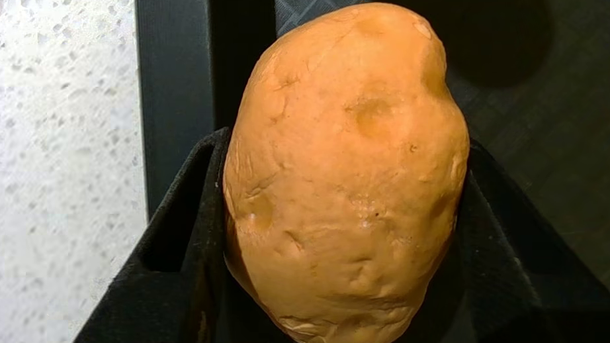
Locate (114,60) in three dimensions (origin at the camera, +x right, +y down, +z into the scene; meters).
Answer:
(-0.076, -0.044, 0.168)

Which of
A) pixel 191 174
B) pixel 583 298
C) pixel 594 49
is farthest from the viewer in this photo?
pixel 594 49

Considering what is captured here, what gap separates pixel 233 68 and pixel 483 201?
8.7 cm

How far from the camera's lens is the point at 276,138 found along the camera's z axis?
8.6cm

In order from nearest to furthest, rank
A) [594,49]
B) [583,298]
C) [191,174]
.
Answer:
[583,298] < [191,174] < [594,49]

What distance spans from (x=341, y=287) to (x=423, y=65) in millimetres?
47

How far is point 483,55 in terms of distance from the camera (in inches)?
5.56

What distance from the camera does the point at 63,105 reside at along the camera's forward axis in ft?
0.565

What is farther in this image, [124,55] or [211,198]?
[124,55]

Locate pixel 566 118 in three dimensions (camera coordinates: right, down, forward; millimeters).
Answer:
(83, -17, 136)

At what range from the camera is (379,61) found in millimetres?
85

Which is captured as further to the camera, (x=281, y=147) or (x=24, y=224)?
(x=24, y=224)

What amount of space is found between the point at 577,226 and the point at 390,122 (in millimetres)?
92

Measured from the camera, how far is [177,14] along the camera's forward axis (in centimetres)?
13.4

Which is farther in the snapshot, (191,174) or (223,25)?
(223,25)

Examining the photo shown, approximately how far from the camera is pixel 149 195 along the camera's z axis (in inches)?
5.40

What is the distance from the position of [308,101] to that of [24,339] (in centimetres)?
17.1

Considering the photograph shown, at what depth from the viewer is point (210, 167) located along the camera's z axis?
10.4 cm

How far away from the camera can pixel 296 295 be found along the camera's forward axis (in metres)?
0.088

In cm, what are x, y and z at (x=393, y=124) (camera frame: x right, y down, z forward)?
(1.7, -0.9, 8.4)

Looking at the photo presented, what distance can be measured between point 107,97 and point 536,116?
0.157 metres

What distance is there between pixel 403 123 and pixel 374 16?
25 millimetres

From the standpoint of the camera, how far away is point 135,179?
167 millimetres
